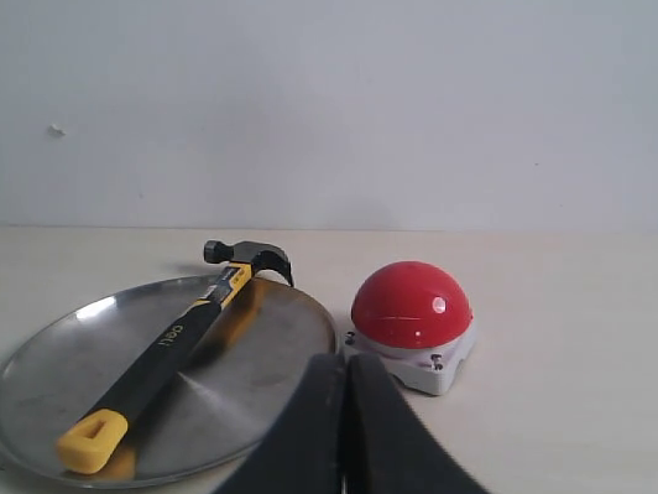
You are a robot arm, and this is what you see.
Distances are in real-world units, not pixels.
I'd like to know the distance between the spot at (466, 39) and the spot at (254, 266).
The actual distance between the spot at (466, 39) and the spot at (254, 266) is close to 31.3cm.

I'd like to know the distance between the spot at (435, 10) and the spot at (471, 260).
The actual distance between the spot at (435, 10) and the spot at (471, 260) is close to 25.8cm.

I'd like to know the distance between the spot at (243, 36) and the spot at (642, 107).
The actual distance between the spot at (243, 36) and the spot at (642, 107) is close to 42.0cm.

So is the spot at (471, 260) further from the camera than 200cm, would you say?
no

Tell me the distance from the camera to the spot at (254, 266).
The picture puts the spot at (254, 266) at a depth of 60.3cm.

